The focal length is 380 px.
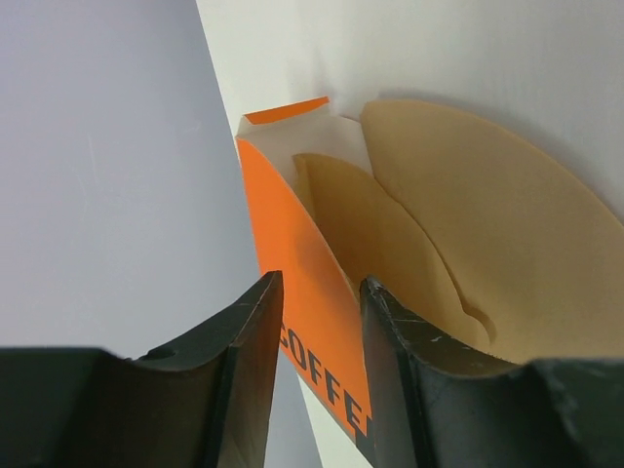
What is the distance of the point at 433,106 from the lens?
138 millimetres

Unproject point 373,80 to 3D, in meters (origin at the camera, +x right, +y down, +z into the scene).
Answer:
(0.026, -0.069, 0.170)

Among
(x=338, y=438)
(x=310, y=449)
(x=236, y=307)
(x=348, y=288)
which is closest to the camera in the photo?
(x=236, y=307)

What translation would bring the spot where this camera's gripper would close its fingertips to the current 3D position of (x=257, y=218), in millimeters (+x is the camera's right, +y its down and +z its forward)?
(-27, -26, 20)

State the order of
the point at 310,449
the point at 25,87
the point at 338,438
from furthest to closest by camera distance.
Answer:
the point at 310,449
the point at 338,438
the point at 25,87

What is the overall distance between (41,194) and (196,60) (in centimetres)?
17.9

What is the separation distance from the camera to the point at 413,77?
0.15 meters

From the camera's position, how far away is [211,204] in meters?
0.39

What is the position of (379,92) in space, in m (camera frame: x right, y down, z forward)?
(0.028, -0.063, 0.169)

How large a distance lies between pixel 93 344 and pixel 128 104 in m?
0.22

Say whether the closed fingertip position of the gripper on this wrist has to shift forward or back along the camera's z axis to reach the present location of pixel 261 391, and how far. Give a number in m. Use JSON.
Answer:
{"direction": "back", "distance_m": 0.050}

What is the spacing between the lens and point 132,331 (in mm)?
358

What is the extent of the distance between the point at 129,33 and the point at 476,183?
334 millimetres

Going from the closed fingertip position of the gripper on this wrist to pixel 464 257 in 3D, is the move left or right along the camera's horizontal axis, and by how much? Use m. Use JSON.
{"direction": "right", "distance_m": 0.052}

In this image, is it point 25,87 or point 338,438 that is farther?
point 338,438

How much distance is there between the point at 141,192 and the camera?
13.73 inches

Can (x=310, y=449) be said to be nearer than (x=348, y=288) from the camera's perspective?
No

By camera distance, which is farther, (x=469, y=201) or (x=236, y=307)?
(x=469, y=201)

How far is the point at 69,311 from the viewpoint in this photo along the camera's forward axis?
327 millimetres

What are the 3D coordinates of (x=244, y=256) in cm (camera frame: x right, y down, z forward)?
(-7.9, 2.4, 41.3)

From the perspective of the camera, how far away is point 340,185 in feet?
0.48

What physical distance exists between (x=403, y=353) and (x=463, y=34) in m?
0.11

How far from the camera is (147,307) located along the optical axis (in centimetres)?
36.4

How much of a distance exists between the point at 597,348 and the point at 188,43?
0.38 m

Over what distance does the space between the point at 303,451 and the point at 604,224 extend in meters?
0.49

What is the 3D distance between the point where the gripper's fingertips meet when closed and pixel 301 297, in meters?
0.01

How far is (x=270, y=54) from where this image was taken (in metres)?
0.23
